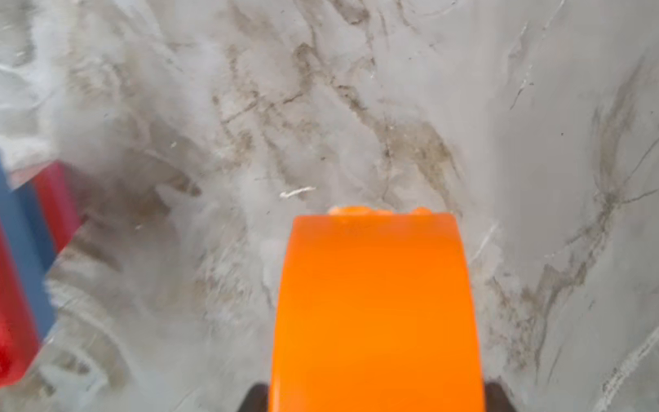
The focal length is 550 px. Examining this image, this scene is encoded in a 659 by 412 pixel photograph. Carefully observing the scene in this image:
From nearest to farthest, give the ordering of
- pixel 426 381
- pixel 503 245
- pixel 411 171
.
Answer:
pixel 426 381
pixel 411 171
pixel 503 245

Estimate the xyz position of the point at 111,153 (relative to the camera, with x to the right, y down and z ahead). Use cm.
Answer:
(-10.1, -2.5, 26.9)

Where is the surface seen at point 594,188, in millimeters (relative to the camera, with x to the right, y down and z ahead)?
(163, -11, 327)

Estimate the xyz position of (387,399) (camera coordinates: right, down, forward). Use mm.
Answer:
(9, 25, 83)

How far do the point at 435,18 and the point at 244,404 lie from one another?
0.233 meters

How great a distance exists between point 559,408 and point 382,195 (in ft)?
0.587

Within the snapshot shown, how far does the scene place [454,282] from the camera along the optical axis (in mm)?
90

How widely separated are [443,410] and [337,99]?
0.215 meters

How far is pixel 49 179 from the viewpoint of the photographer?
0.250m

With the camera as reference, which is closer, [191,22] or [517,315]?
[191,22]

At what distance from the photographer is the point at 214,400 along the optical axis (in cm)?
31.1

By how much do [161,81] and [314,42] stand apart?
75 mm

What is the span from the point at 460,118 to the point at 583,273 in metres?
0.126

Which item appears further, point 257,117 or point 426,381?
point 257,117

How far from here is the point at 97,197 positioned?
27.3 centimetres

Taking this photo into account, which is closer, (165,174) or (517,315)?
(165,174)

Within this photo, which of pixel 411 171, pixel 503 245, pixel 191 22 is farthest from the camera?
pixel 503 245

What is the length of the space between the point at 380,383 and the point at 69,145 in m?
0.226

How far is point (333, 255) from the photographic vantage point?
0.312 feet

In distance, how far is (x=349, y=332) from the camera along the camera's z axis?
0.087m

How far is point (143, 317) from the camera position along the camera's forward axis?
293 mm

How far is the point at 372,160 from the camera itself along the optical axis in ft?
0.967

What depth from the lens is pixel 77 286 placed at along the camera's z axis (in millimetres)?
283
